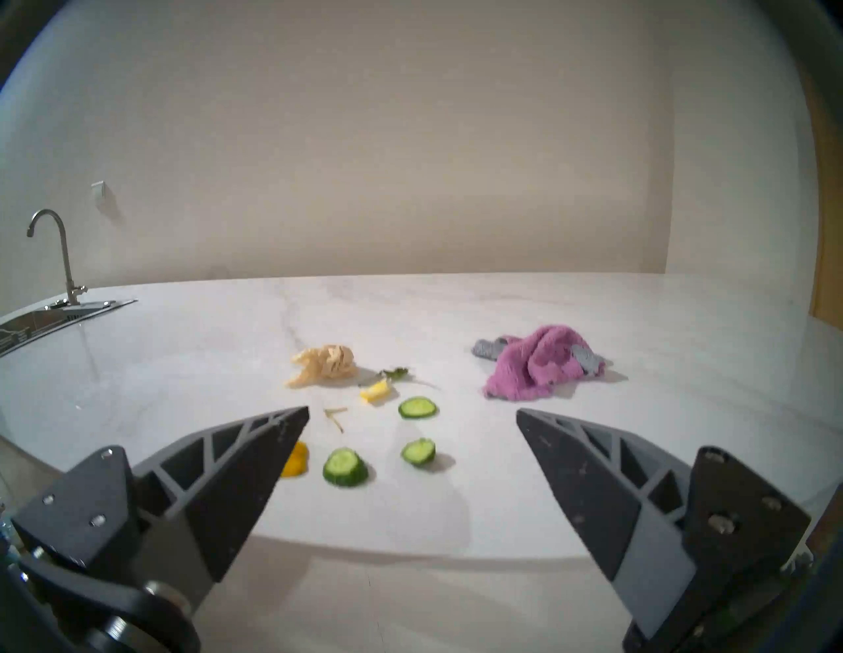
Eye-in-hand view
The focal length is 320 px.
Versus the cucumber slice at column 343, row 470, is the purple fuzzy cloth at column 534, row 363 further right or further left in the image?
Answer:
Right
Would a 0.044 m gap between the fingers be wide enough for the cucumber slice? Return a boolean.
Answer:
True
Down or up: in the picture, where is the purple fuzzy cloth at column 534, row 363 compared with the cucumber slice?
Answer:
Up
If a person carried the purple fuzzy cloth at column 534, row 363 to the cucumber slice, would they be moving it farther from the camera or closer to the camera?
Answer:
Closer
